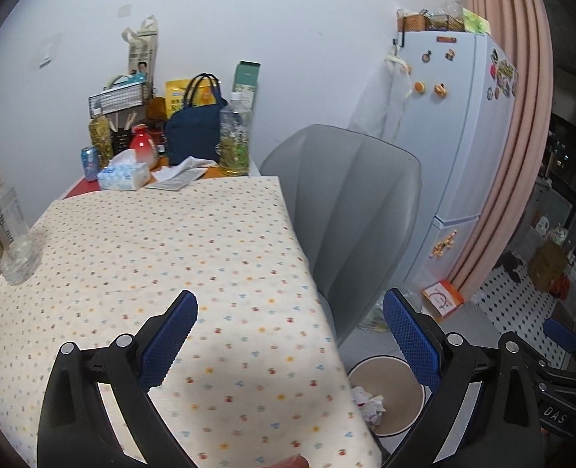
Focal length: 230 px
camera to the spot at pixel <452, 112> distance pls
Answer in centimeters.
About 67.9 cm.
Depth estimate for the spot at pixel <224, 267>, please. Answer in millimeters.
About 345 mm.
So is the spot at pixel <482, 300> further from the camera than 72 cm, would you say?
Yes.
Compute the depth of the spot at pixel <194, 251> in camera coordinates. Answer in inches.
About 14.4 in.
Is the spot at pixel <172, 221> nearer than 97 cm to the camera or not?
Yes.
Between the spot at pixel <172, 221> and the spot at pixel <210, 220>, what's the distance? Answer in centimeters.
About 7.9 cm.
